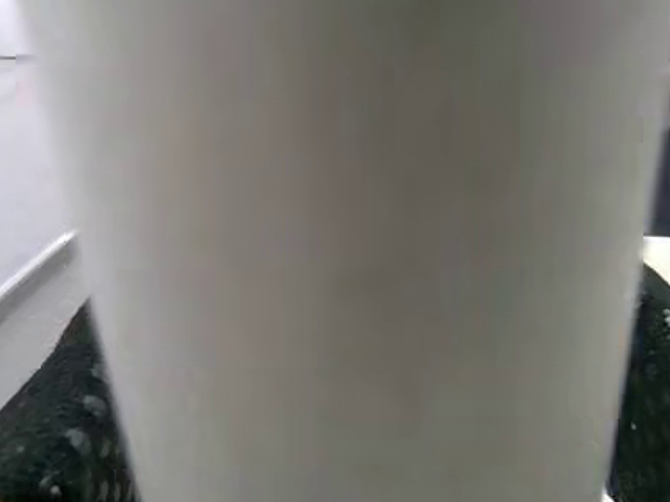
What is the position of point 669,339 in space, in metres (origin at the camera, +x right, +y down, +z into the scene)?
(0.035, 0.009, 0.067)

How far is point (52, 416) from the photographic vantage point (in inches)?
2.36

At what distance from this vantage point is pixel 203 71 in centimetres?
5.0

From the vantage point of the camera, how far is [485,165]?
5.1 cm

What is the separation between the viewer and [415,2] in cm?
4.7

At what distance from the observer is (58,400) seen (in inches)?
2.42

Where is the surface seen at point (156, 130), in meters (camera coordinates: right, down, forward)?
(-0.015, -0.010, 0.052)

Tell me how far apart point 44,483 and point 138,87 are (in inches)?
1.43

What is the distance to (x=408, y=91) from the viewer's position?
4.9 centimetres

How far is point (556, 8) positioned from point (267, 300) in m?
0.033

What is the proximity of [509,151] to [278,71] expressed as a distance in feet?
0.064

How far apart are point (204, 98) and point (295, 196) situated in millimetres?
11

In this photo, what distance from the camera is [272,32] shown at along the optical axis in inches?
1.91

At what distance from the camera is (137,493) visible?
6.4 centimetres

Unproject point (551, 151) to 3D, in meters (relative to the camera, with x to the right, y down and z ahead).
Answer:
(0.018, -0.008, 0.052)

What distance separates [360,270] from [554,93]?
0.021m

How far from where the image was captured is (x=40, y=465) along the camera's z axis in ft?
0.186

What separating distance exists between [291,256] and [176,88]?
0.055 ft
